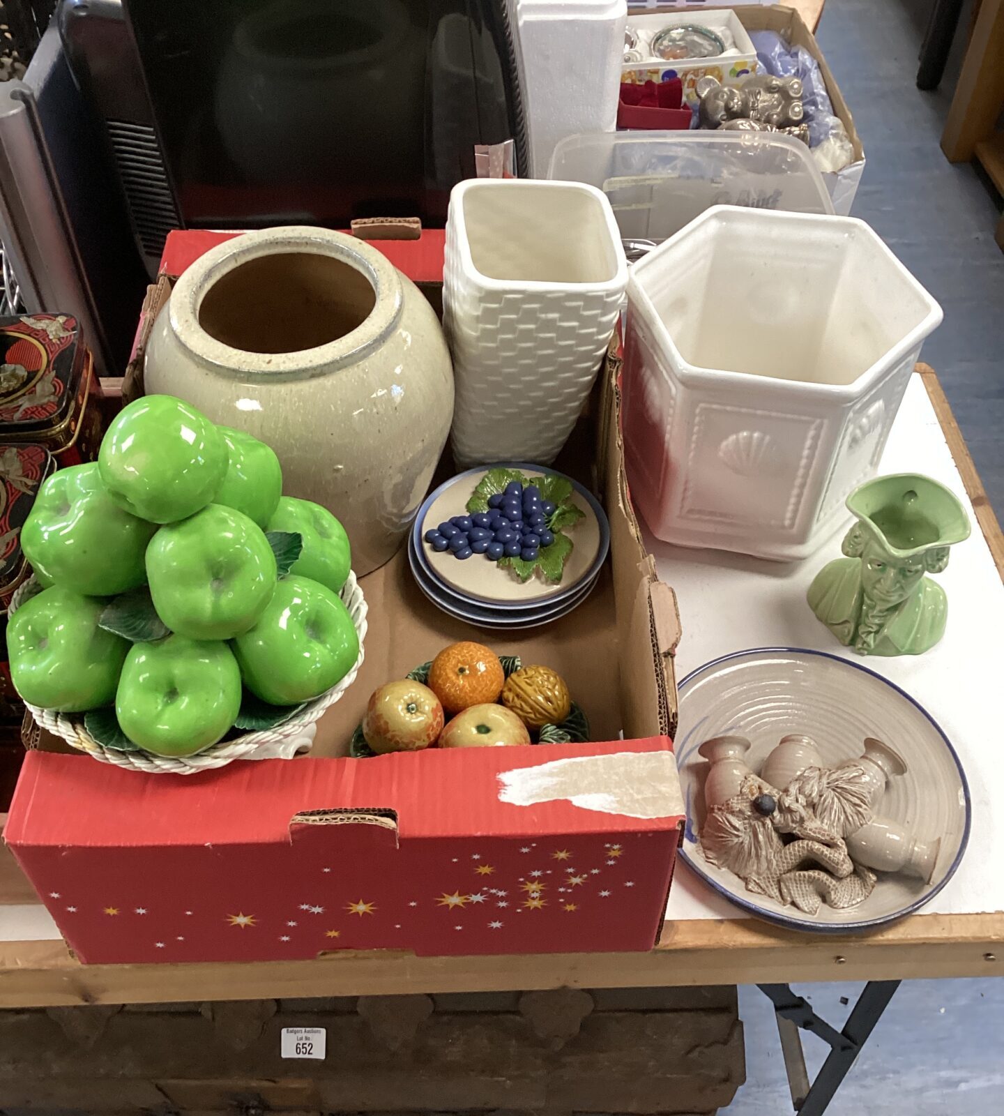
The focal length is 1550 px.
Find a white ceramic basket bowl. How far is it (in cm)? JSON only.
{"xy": [220, 752], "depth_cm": 108.3}
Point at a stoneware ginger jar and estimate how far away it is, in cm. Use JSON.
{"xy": [316, 371], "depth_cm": 120.1}
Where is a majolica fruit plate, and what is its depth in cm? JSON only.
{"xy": [512, 537], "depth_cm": 135.0}
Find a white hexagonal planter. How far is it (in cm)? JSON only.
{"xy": [764, 376], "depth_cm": 131.3}
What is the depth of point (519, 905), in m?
1.14
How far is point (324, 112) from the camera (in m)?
1.48
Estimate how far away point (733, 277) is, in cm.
142.0
